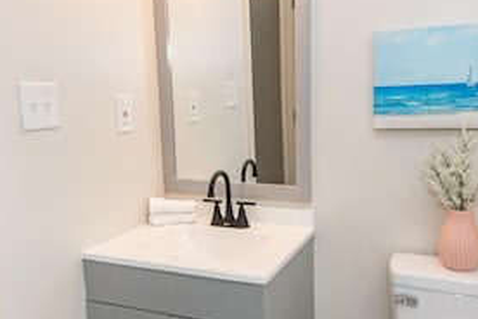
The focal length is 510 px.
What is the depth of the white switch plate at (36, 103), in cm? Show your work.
Edges: (39, 81), (39, 131)
True span ≈ 13.0 cm
Span in pixels = 131 - 81 = 50 px
Depth = focal length × true span / span in pixels = 510 × 13.0 / 50 = 132.6 cm
